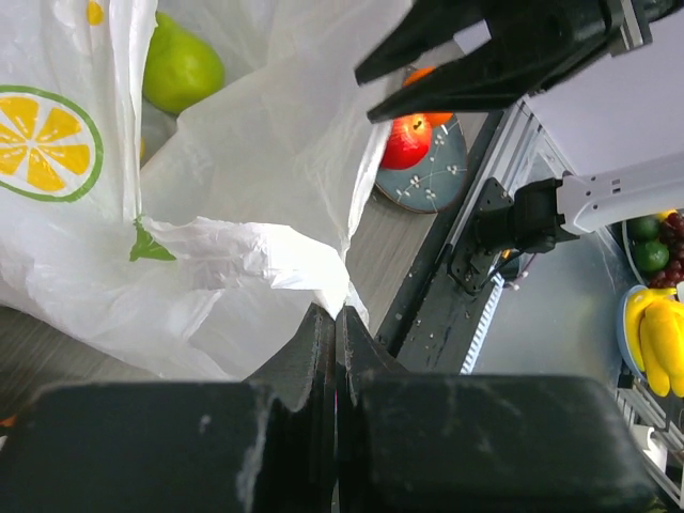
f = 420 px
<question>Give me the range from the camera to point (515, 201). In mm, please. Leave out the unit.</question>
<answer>567</answer>
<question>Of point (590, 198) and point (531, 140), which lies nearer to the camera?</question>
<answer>point (590, 198)</answer>
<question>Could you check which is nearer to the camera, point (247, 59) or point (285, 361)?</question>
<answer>point (285, 361)</answer>
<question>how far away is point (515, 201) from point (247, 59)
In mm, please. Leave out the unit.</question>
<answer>383</answer>
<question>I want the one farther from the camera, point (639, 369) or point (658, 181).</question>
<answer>point (639, 369)</answer>
